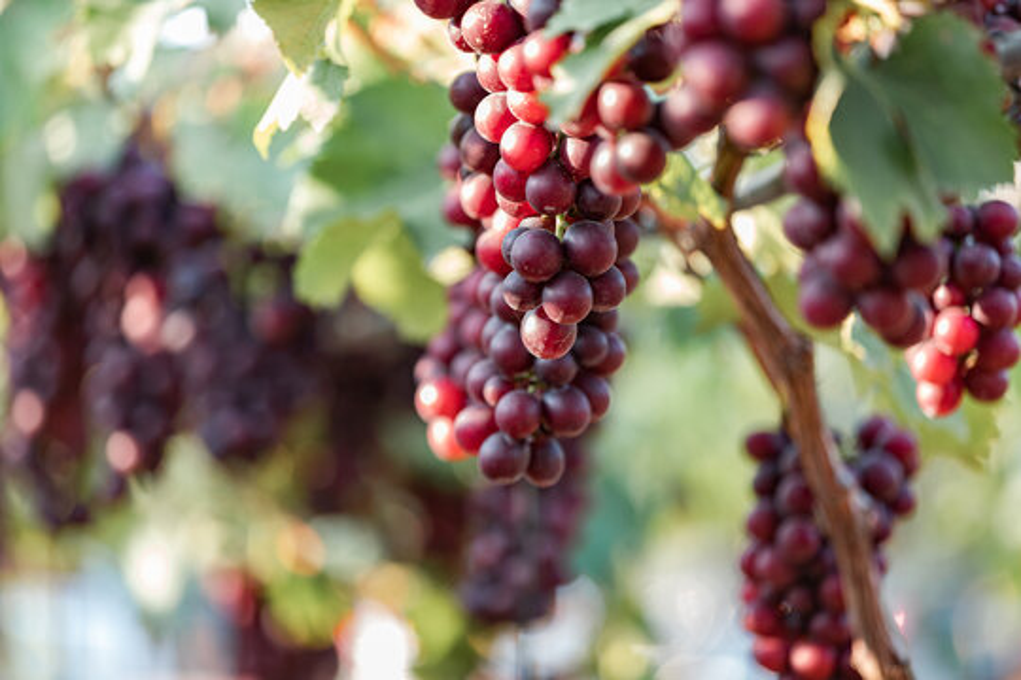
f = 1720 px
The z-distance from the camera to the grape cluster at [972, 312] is 66.5 centimeters.
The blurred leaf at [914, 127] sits 58.3 centimeters from the camera.
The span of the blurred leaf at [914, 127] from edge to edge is 7.6 centimeters.
